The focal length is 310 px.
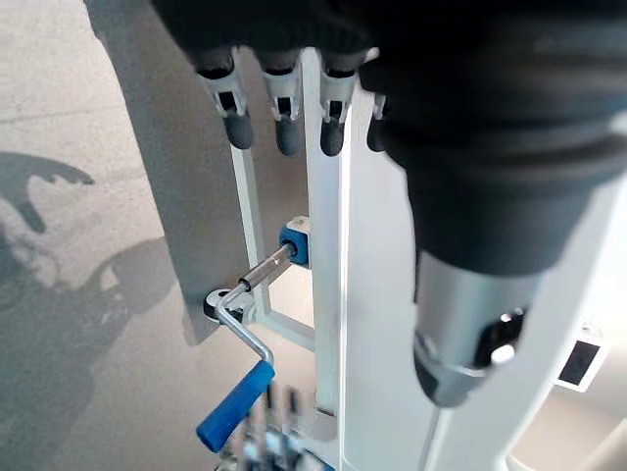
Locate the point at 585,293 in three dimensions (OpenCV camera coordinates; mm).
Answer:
(186, 28, 214)

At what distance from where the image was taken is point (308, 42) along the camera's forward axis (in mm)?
71

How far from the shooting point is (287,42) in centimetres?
7.2

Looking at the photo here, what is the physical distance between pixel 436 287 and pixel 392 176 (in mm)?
209

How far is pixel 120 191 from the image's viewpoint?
23.23 inches

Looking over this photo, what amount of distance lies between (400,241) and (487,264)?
228 millimetres

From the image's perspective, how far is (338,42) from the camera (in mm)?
70

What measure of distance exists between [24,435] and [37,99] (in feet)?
1.943

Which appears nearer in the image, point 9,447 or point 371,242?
point 371,242

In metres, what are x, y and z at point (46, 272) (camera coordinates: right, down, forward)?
(-0.471, 0.032, 0.525)

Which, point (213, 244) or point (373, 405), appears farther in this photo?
point (213, 244)

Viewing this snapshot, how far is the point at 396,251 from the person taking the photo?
29.6 cm

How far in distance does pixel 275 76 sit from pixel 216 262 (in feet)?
2.454

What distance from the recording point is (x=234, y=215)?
84.6 centimetres

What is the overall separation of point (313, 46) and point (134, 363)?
32.68 inches

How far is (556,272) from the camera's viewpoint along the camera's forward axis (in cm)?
22.1

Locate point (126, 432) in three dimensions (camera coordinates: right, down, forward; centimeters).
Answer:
(-47.4, 43.7, 74.8)

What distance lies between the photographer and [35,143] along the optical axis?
468 millimetres

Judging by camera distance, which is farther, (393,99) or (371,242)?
(371,242)

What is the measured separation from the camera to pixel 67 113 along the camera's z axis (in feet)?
1.614

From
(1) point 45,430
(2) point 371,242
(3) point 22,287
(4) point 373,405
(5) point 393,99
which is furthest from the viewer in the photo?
(1) point 45,430

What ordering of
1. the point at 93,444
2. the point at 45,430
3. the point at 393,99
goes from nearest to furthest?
the point at 393,99
the point at 45,430
the point at 93,444

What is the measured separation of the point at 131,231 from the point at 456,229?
0.700 meters
